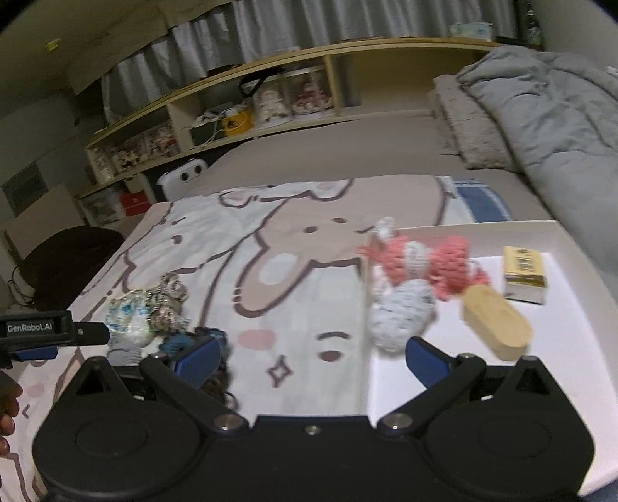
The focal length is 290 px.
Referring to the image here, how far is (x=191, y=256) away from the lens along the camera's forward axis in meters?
0.46

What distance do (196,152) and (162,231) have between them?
712mm

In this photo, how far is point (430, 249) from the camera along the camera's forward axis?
0.987 ft

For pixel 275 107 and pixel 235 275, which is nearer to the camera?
pixel 235 275

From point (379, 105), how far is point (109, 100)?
156.7 cm

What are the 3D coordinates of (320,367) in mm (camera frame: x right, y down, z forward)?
(4, 97, 266)

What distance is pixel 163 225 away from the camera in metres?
0.56

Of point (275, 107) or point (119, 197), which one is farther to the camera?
point (119, 197)

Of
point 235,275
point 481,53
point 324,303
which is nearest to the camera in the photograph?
point 324,303

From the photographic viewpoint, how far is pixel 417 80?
3.185ft

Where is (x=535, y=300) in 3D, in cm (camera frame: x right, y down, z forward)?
(23.9, 3.6, 24.4)

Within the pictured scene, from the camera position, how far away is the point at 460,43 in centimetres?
65.2

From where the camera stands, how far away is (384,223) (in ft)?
1.07

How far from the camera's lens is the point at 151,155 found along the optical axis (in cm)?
121.1

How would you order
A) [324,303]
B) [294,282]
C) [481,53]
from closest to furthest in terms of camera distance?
[324,303], [294,282], [481,53]

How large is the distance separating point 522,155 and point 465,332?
43.4cm

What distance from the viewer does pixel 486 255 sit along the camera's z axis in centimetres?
32.2

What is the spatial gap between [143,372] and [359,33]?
1.36 metres

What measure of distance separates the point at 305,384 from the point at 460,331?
0.524 ft

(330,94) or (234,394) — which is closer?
(234,394)

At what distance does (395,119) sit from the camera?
0.86 m

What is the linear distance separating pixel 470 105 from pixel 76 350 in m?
0.97

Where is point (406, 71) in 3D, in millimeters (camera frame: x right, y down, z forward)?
(384, -827, 958)
